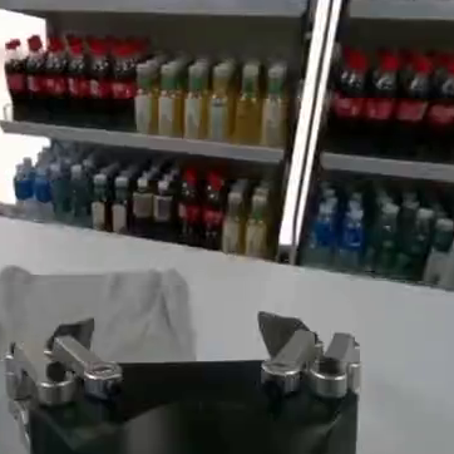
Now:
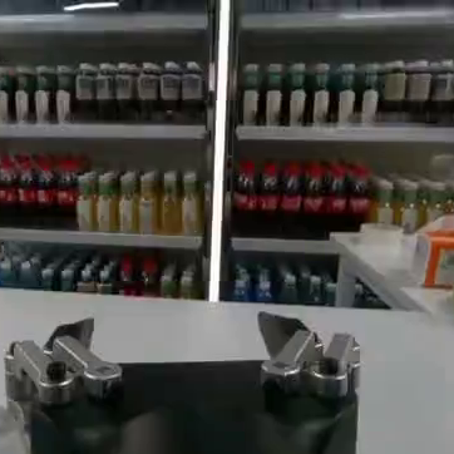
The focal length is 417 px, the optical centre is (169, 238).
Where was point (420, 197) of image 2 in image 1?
out of view
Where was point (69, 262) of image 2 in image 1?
[125, 168]
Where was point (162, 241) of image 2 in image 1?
[234, 151]
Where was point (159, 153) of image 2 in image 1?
[243, 36]
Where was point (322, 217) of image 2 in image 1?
[453, 133]
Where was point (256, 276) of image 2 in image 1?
[346, 202]
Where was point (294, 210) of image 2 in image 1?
[413, 121]
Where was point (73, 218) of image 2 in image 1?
[130, 117]
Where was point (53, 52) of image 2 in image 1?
out of view
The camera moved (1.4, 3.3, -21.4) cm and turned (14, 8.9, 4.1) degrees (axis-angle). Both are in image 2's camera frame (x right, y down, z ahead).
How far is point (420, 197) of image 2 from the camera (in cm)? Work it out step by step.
Match in image 1: out of view, so can't triangulate
Depth ~ 128.4 cm
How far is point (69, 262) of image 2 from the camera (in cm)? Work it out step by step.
Match in image 1: (125, 168)
Lens distortion: small
Corrected for the turn = (125, 168) rotated by (-14, -8.9, -4.1) degrees = (57, 276)
Parallax in y = 276 - 262 = 14 px
Pixels from centre = 276 - 238 = 38 px
Depth = (focal length * move down - pixels from centre * move ahead) / parallax = (417 * 3.3 - 38 * (-21.4)) / 14 = (1376.1 - (-813.2)) / 14 = 2189.3 / 14 = 156.4 cm
